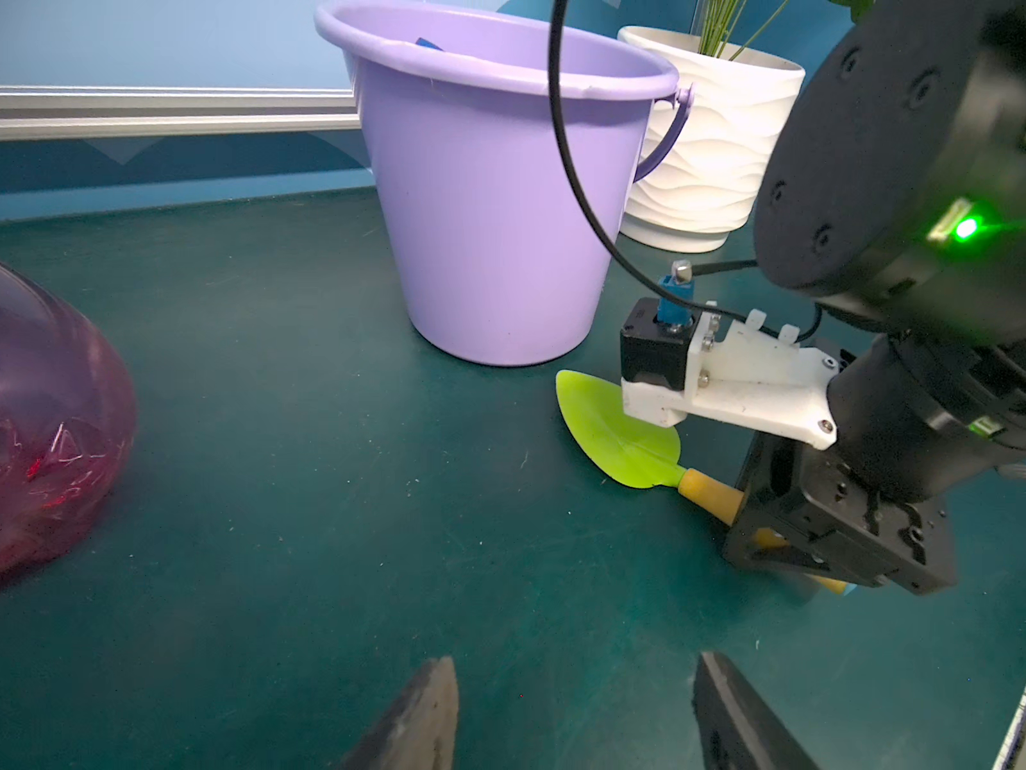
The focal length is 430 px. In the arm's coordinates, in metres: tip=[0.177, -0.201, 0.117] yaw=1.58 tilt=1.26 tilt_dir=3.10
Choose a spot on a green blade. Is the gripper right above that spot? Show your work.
Green blade: pixel (630, 447)
Going straight down, the gripper lands at: (538, 750)
Gap right in the picture ≈ 0.046 m
Gap up in the picture ≈ 0.141 m
Picture right, in the arm's axes = (cos(yaw), sin(yaw)) = (cos(1.58), sin(1.58)) = (-0.009, 1.000)
Picture up, in the arm's axes = (-sin(yaw), cos(yaw)) = (-1.000, -0.009)
Move = gap right · picture right + gap up · picture up = 0.046 · (-0.009, 1.000) + 0.141 · (-1.000, -0.009) = (-0.141, 0.045) m
Target = tip + move = (0.177, -0.201) + (-0.141, 0.045) = (0.036, -0.156) m
Length of the move = √((-0.141)² + 0.045²) = 0.148 m
Lined up (within 0.02 m)? 0.148 ≥ 0.02, so no
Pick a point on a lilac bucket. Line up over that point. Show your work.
Lilac bucket: pixel (501, 255)
Going straight down, the gripper lands at: (538, 750)
Gap right in the picture ≈ -0.042 m
Gap up in the picture ≈ 0.211 m
Picture right, in the arm's axes = (cos(yaw), sin(yaw)) = (cos(1.58), sin(1.58)) = (-0.009, 1.000)
Picture up, in the arm's axes = (-sin(yaw), cos(yaw)) = (-1.000, -0.009)
Move = gap right · picture right + gap up · picture up = -0.042 · (-0.009, 1.000) + 0.211 · (-1.000, -0.009) = (-0.211, -0.044) m
Target = tip + move = (0.177, -0.201) + (-0.211, -0.044) = (-0.034, -0.245) m
Length of the move = √((-0.211)² + (-0.044)²) = 0.216 m
Lined up before moving (within 0.02 m)? 0.216 ≥ 0.02, so no
